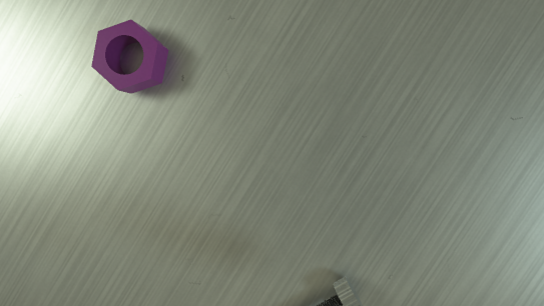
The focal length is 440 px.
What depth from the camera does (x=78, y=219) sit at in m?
0.203

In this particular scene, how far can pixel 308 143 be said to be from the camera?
0.627 feet

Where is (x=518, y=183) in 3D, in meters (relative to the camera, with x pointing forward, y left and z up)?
(0.182, -0.105, -0.013)

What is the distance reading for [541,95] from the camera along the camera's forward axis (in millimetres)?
180

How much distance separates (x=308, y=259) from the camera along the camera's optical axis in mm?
192

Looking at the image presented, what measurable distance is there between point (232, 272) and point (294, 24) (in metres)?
0.112

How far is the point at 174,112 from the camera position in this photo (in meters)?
0.197

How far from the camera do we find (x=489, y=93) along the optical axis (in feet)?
0.599

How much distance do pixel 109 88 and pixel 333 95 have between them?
0.099m

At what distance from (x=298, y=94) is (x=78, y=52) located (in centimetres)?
10.0

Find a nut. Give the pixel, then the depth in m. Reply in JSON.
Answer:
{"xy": [113, 50], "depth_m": 0.191}

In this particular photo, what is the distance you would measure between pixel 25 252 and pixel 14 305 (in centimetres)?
2.5

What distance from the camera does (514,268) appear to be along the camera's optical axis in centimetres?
18.3

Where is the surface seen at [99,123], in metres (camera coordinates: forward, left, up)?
(0.200, 0.077, 0.013)

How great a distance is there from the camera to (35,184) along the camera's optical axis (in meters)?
0.204
